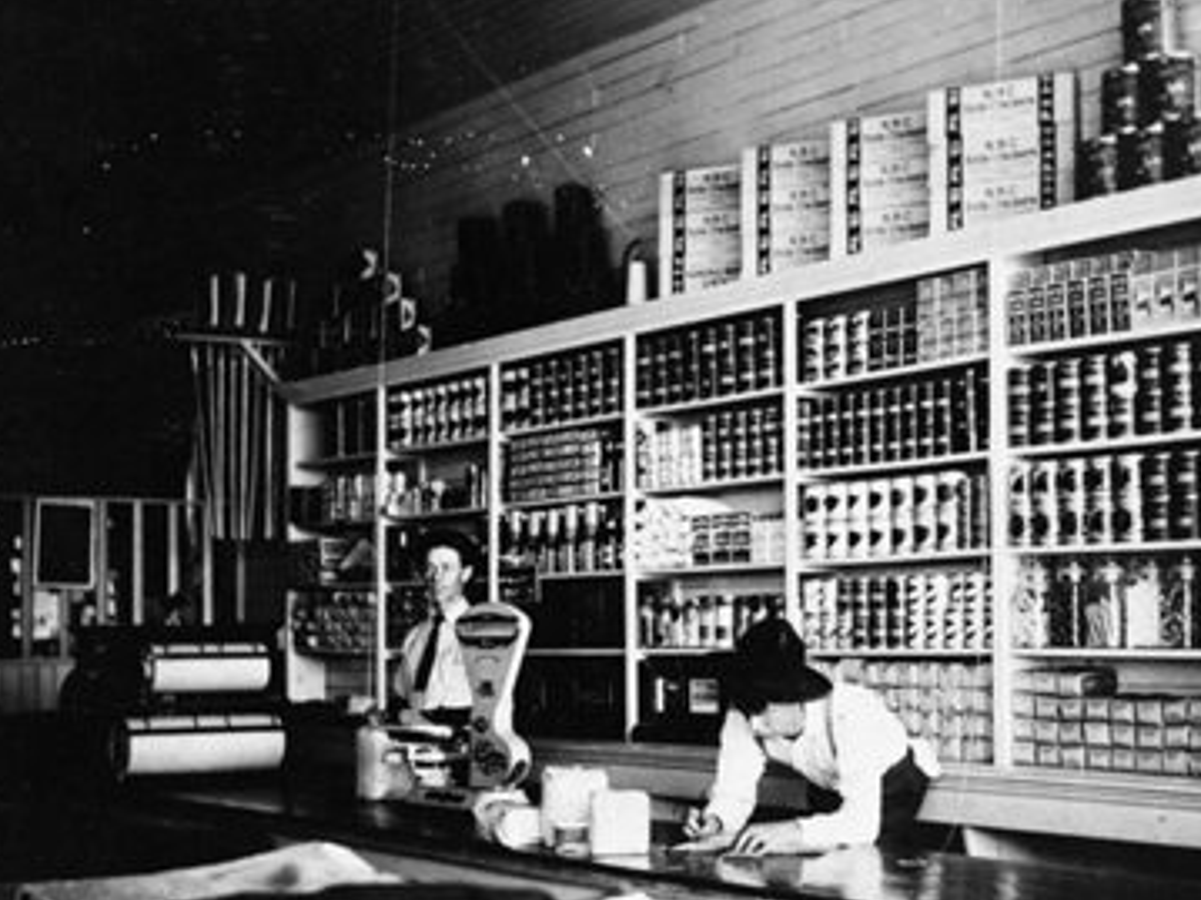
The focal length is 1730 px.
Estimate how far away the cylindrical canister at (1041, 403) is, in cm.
483.6
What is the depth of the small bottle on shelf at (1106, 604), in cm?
468.4
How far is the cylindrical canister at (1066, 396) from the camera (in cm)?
477.3
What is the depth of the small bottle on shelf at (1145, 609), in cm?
459.8
